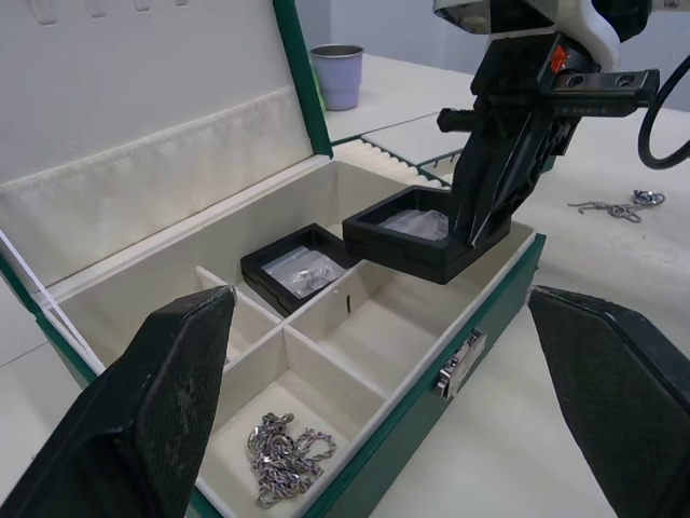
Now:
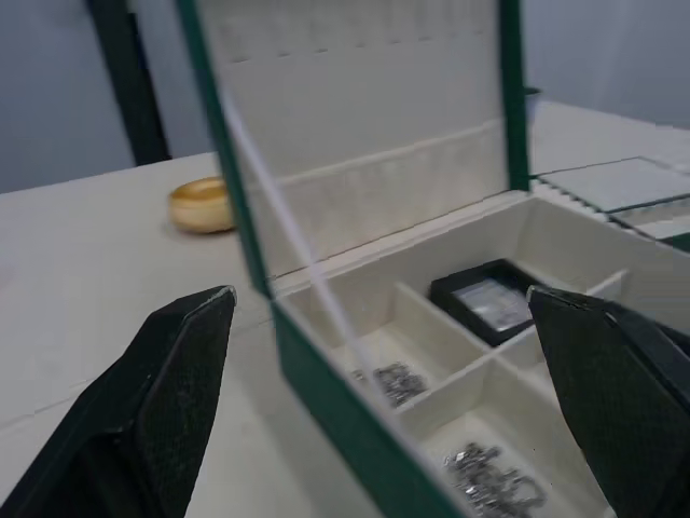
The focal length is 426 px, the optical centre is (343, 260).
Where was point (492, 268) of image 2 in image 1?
[303, 234]
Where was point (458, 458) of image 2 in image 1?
[256, 432]
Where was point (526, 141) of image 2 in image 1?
[321, 107]
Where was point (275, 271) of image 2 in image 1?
[43, 280]
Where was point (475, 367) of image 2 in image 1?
[264, 342]
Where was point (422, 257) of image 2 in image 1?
[220, 237]
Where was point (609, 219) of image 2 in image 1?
[418, 172]
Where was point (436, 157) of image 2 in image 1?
[223, 131]
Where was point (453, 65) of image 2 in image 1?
[227, 32]
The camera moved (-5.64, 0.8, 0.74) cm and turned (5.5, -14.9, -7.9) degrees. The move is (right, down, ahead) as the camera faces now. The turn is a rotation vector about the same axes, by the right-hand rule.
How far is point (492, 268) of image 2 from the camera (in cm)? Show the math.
Same point in image 1: (303, 234)
Lens distortion: small
Without the rotation = (303, 234) rotated by (-5.5, 14.9, 7.9) degrees = (415, 277)
Disparity in x = 415 - 492 = -77 px
Pixels from centre = 415 - 343 = 72 px
Depth = (focal length * move right - pixels from centre * move ahead) / disparity = (426 * (-5.64) - 72 * 0.74) / (-77) = (-2402.64 - 53.28) / (-77) = -2455.92 / (-77) = 31.9 cm
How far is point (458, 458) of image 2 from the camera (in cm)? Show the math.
Same point in image 1: (256, 432)
Lens distortion: small
Without the rotation = (256, 432) rotated by (-5.5, 14.9, 7.9) degrees = (340, 470)
Disparity in x = 340 - 458 = -118 px
Pixels from centre = 340 - 343 = -3 px
Depth = (focal length * move right - pixels from centre * move ahead) / disparity = (426 * (-5.64) - (-3) * 0.74) / (-118) = (-2402.64 - (-2.22)) / (-118) = -2400.42 / (-118) = 20.3 cm
